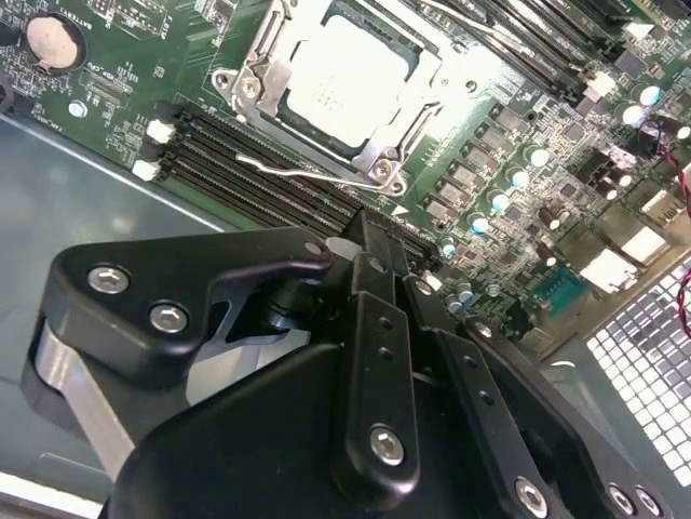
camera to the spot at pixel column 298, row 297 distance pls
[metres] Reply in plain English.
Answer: From the lens, the spot at pixel column 298, row 297 is about 0.110 metres away.
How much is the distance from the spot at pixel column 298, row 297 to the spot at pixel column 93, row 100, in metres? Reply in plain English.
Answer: Measured point to point, the spot at pixel column 298, row 297 and the spot at pixel column 93, row 100 are 0.159 metres apart.
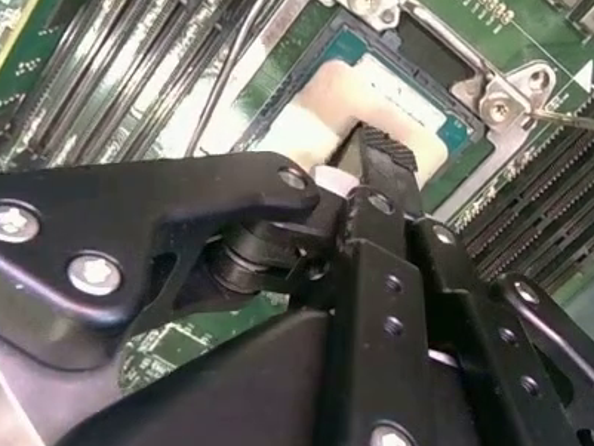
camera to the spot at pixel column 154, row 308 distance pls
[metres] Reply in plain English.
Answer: From the lens, the spot at pixel column 154, row 308 is about 0.099 metres away.
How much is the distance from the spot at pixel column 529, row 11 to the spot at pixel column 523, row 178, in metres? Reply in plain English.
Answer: Measured point to point, the spot at pixel column 529, row 11 and the spot at pixel column 523, row 178 are 0.048 metres apart.
